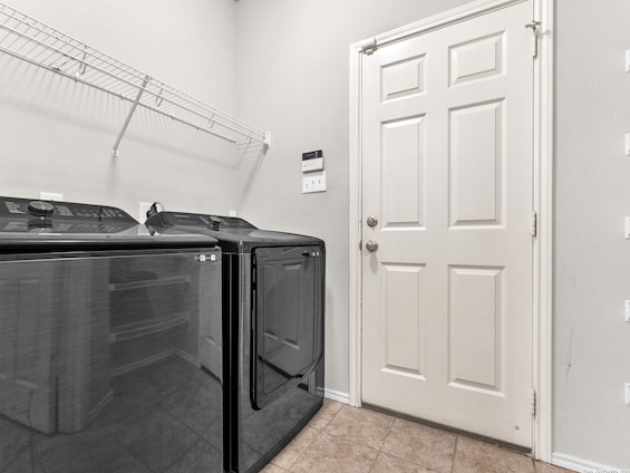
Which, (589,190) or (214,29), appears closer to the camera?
(589,190)

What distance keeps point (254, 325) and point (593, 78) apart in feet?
5.68

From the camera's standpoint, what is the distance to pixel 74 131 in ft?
4.89

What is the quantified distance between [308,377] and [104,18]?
212cm

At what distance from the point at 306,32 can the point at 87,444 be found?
231 centimetres

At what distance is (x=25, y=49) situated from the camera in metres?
1.34

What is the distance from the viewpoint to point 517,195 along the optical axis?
4.70 ft

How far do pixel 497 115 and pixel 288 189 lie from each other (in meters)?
1.27

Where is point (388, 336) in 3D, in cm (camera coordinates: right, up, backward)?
(42, -57, -175)

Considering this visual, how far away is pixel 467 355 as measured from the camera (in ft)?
5.04

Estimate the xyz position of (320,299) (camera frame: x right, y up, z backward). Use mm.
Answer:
(33, -362, -1776)

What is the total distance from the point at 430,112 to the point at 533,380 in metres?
1.39

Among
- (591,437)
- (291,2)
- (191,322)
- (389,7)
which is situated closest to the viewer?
(191,322)

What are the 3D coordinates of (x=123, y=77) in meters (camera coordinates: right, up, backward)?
(-1.04, 0.86, -1.70)

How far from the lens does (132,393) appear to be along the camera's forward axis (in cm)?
87

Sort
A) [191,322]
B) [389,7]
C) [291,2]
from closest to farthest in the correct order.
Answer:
[191,322] < [389,7] < [291,2]

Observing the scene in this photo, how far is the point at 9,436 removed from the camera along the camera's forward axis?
68cm

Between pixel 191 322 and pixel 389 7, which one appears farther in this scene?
pixel 389 7

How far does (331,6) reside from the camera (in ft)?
6.37

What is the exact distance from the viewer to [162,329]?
0.95 meters

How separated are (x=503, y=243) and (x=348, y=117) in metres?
1.11

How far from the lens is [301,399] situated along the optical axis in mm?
1593
